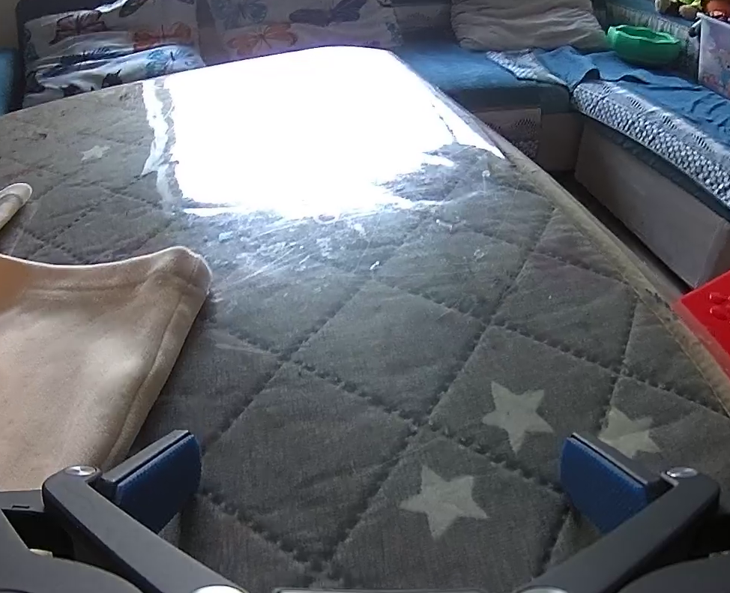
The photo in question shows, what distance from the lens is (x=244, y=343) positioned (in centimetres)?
19.4

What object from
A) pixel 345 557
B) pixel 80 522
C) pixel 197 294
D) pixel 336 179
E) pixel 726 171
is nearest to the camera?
pixel 80 522

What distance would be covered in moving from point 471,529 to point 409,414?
4.4 centimetres

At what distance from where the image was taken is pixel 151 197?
0.285m

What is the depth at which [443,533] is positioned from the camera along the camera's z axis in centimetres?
13.6

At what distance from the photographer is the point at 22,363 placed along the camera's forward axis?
0.594 feet

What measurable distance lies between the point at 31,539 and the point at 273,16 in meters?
1.870

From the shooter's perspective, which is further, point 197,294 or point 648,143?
point 648,143

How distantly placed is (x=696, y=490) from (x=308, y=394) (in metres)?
0.124

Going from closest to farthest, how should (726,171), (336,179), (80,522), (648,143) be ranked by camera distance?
(80,522) → (336,179) → (726,171) → (648,143)

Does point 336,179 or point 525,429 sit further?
point 336,179

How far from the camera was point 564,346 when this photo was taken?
18.9cm

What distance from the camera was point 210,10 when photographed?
1630 mm

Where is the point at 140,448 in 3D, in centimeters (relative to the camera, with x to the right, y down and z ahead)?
(-7.0, 4.7, 15.8)

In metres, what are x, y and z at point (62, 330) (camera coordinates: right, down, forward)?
(-0.119, 0.013, 0.196)

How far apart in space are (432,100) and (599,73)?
4.647 ft

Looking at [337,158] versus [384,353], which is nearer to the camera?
[384,353]

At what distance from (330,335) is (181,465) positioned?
0.088 m

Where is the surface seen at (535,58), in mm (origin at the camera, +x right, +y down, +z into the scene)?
(567, -804, 1687)

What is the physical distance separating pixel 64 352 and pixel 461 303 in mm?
152

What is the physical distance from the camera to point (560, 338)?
193 mm

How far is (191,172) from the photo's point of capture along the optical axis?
307 millimetres

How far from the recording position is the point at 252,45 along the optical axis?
1664 mm
